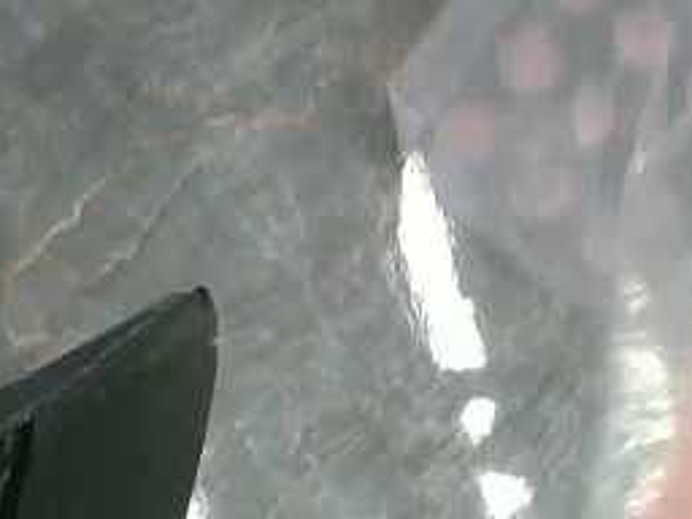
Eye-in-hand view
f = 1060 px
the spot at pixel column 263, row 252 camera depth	0.418 m
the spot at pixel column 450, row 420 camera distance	0.455 m
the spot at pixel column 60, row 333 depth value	0.377 m
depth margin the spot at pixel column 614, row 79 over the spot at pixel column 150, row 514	0.397 m
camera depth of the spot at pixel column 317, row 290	0.428 m
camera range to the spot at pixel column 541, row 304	0.488 m
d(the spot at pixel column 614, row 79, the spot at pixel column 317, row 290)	0.205 m
